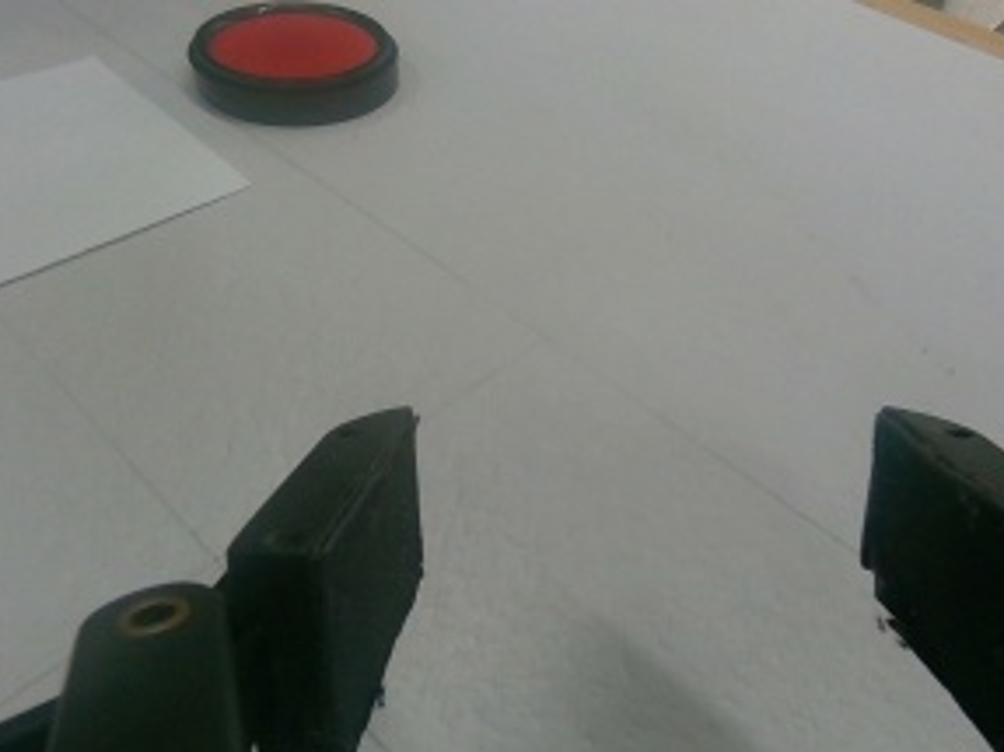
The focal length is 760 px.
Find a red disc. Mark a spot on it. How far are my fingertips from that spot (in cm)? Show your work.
Where the fingertips would meet: pixel (635, 463), depth ≈ 11.2 cm
Red disc: pixel (281, 43), depth ≈ 26.0 cm
Ahead = object depth − fingertip depth = 26.0 − 11.2 = 14.8 cm
Right of the fingertips ≈ -11.0 cm
Down from the fingertips ≈ -13.6 cm
Distance = √(ahead² + right² + down²) = √(14.8² + (-11.0)² + (-13.6)²) = 22.9 cm
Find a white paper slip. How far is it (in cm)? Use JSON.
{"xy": [8, 173], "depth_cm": 21.6}
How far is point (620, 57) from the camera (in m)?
0.308
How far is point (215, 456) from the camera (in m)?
0.159
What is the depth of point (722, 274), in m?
0.219
